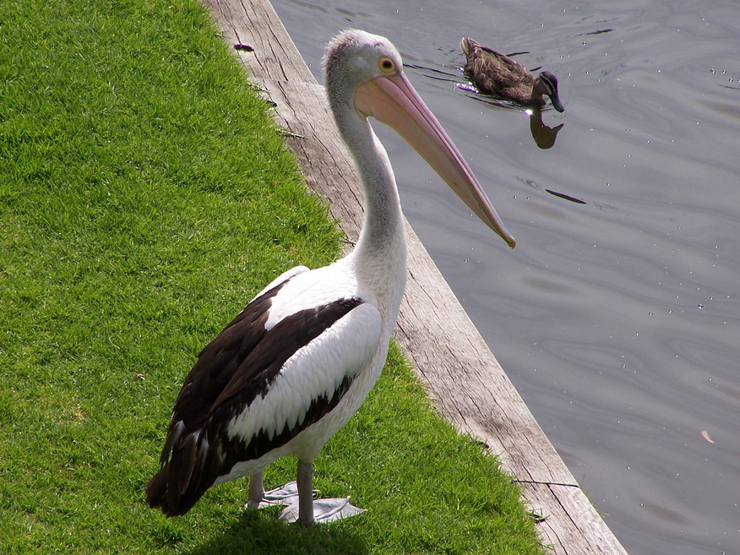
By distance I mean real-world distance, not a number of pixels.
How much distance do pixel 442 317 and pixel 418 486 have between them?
5.60ft

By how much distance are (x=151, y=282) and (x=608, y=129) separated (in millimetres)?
7049

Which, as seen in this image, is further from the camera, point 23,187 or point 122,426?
point 23,187

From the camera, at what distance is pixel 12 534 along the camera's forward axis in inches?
265

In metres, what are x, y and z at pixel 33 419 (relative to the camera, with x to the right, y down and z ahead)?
(-1.56, 0.66, 7.70)

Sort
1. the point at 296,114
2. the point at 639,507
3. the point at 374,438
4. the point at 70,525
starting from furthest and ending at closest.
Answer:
the point at 296,114 → the point at 639,507 → the point at 374,438 → the point at 70,525

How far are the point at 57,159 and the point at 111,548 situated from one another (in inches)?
164

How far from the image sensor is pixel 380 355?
7170 mm

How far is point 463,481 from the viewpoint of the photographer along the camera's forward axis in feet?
25.9

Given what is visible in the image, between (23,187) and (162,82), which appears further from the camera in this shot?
(162,82)

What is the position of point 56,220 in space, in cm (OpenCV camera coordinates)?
(-183, -33, 968)

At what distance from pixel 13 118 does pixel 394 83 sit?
4323 mm

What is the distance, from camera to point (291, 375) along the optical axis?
655 cm

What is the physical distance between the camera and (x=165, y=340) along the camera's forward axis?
8.70 m

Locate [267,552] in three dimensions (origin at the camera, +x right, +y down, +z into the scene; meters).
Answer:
(-0.44, 1.17, 7.04)

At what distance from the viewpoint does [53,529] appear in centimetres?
683

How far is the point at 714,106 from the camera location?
619 inches

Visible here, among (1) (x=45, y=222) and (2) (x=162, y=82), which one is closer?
(1) (x=45, y=222)

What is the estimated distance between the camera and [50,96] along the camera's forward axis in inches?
441

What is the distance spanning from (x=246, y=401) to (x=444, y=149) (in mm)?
1550

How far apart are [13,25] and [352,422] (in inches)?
205

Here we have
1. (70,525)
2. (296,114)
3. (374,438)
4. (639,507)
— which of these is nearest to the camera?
(70,525)

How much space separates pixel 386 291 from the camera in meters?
7.14
